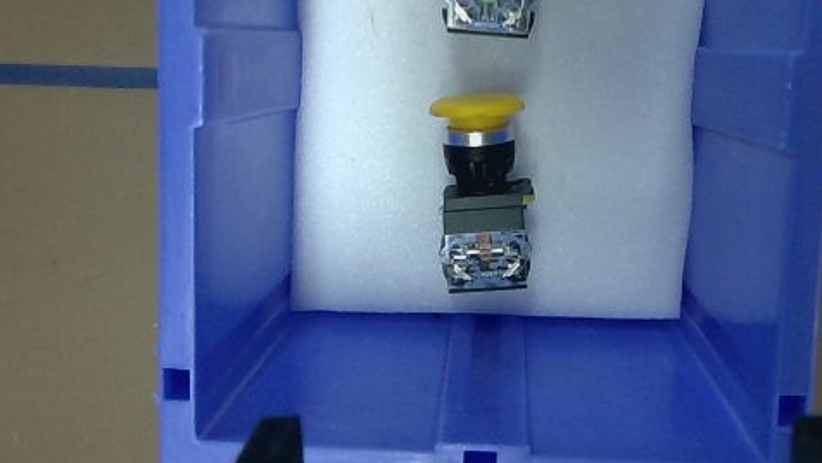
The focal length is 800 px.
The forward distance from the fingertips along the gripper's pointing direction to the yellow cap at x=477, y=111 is 16 cm.
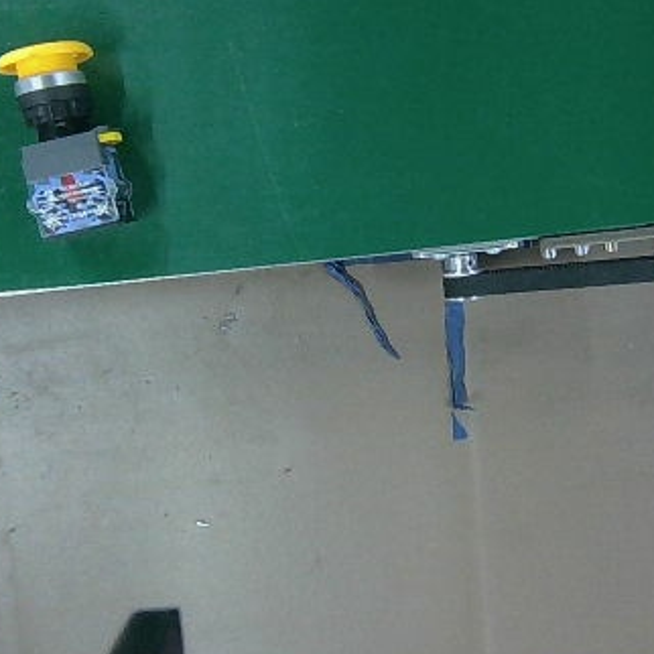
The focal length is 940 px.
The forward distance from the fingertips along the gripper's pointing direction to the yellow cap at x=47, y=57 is 25 cm.
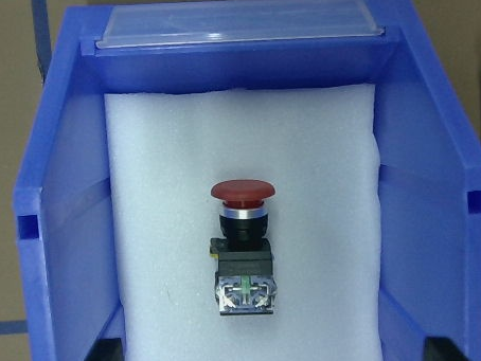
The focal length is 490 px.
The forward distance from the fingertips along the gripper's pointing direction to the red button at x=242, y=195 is 13 cm.
